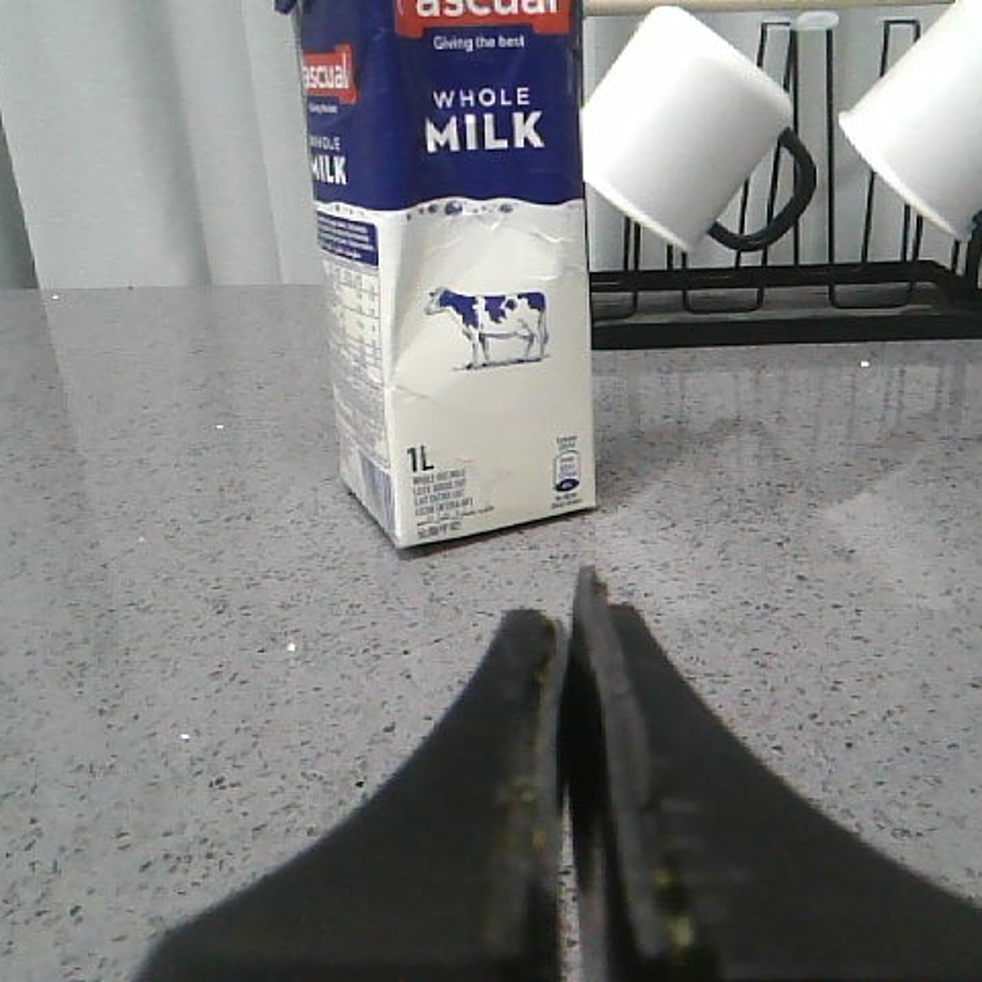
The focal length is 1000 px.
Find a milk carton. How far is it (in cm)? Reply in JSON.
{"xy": [442, 101], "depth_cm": 29.0}
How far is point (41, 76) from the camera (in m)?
0.66
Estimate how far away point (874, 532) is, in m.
0.34
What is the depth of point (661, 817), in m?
0.07
